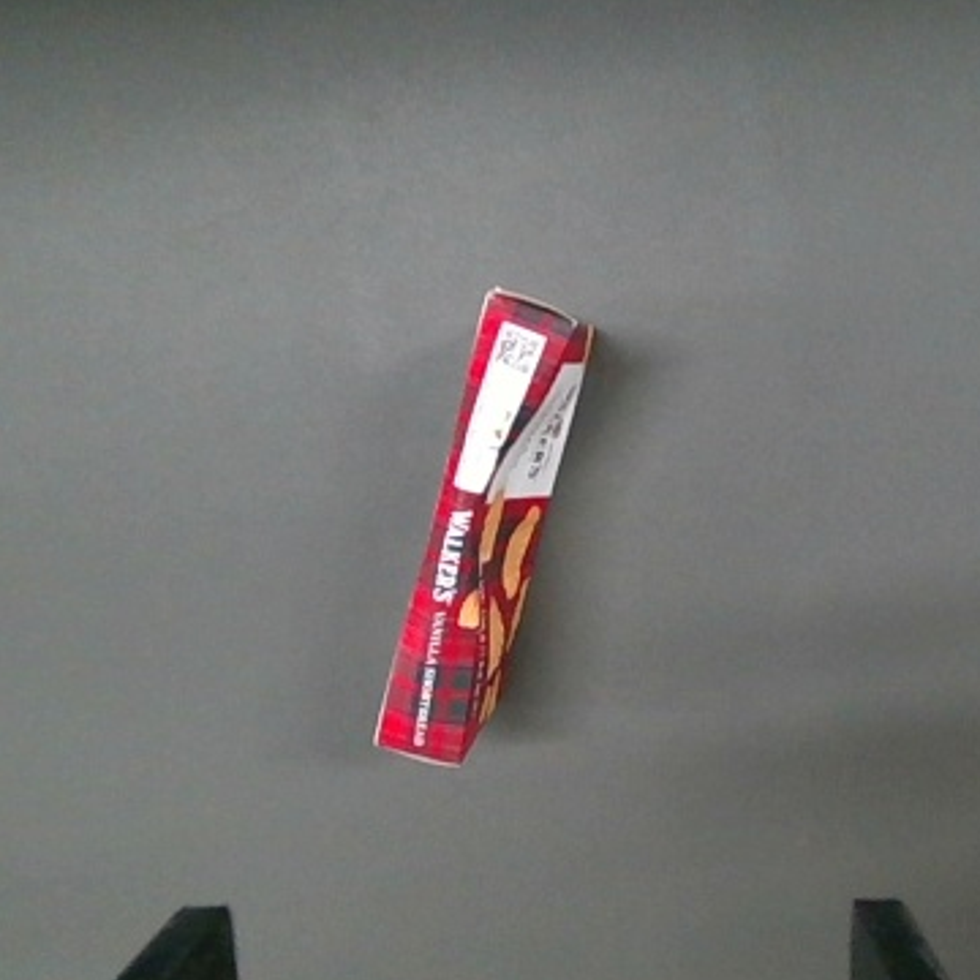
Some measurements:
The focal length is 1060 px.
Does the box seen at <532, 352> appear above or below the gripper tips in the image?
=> In the image, the box seen at <532, 352> is above the gripper tips.
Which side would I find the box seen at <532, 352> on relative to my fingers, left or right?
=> I'd say left.
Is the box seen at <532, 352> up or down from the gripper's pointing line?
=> Shift up.
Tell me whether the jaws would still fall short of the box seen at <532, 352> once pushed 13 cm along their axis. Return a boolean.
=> true
